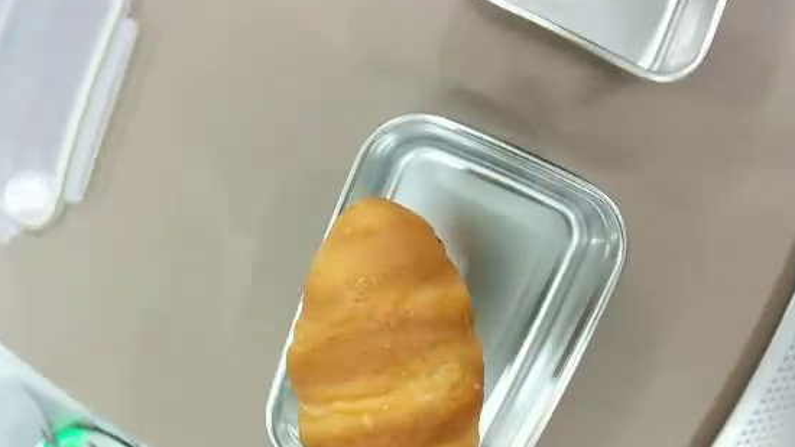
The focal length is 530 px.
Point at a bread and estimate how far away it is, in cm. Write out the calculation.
Location: (385, 356)
Edge pixels: (299, 414), (479, 414)
Size in the image = 479 − 299 = 180 px
Real size ≈ 3.9 cm
Depth = focal length × real size ÷ size in the image = 530 × 3.9 ÷ 180 = 11.5 cm
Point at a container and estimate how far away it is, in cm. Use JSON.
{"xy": [532, 235], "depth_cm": 26.9}
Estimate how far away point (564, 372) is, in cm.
22.7
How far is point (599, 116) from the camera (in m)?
0.254
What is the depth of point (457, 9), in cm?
25.1
